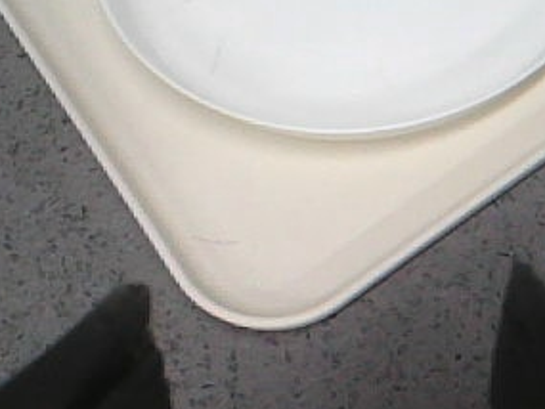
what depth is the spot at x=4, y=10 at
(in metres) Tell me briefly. Roughly 0.331m.
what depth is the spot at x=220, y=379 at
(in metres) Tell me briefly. Roughly 0.274m.
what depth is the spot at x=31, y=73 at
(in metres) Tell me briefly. Roughly 0.333m.
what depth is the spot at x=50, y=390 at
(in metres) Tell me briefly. Roughly 0.092m.
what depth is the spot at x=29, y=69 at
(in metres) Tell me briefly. Roughly 0.333m.
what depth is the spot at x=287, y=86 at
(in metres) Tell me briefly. Roughly 0.308m.
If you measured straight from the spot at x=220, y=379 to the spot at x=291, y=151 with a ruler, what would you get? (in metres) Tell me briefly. That's roughly 0.075m.
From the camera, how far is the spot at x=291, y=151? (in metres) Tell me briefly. 0.301m.
